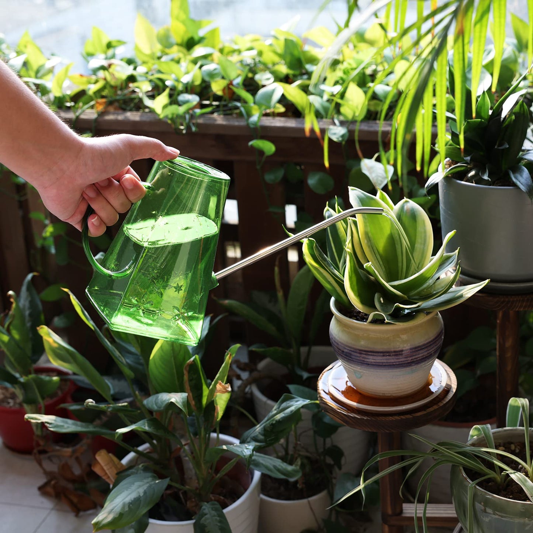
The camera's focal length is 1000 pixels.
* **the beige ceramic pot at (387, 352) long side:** 113 millimetres.
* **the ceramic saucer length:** 129 millimetres.
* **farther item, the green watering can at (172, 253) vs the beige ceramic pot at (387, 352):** The beige ceramic pot.
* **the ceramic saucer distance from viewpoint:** 1111 millimetres.
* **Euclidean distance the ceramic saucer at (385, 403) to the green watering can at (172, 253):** 329 millimetres.
